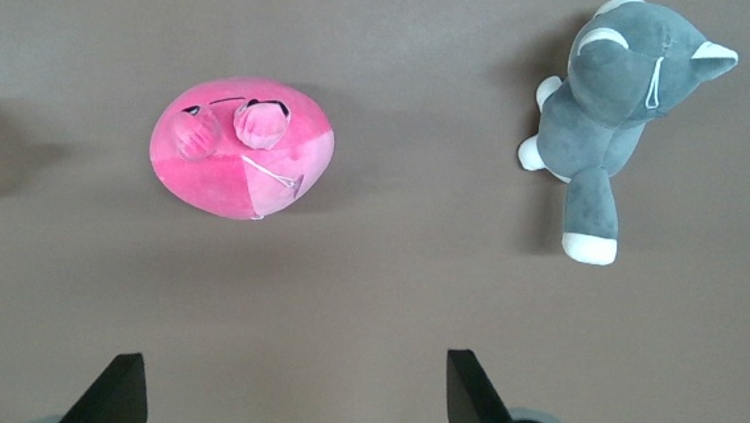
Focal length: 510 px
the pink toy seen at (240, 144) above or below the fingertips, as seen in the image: Above.
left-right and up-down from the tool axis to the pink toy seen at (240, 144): Left by 6.8 cm, up by 5.1 cm.
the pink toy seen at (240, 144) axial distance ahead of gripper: 31.2 cm.
